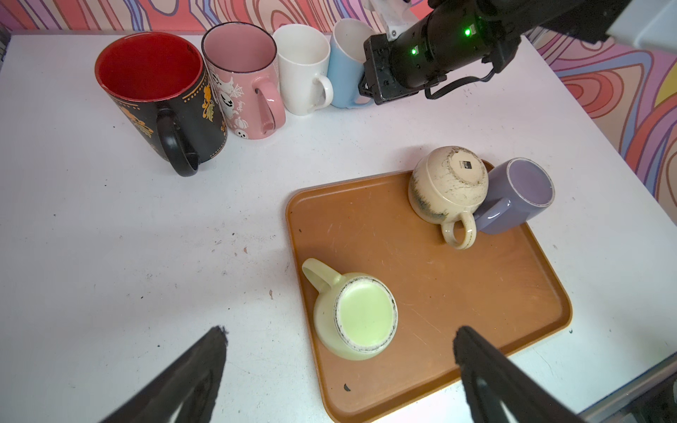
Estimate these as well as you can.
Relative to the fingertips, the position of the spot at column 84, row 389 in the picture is lower.
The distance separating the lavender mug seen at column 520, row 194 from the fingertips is 0.33m.
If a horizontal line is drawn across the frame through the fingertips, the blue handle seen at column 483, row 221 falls above it.
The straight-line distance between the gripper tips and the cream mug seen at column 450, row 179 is 0.26m.
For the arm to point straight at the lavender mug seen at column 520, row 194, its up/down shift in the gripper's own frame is 0.04m down.
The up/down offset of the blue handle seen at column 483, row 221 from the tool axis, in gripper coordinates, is 0.07m down.
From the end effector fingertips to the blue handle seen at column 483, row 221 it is 0.31m.
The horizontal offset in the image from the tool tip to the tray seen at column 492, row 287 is 0.22m to the right.
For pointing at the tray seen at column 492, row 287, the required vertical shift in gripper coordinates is down.
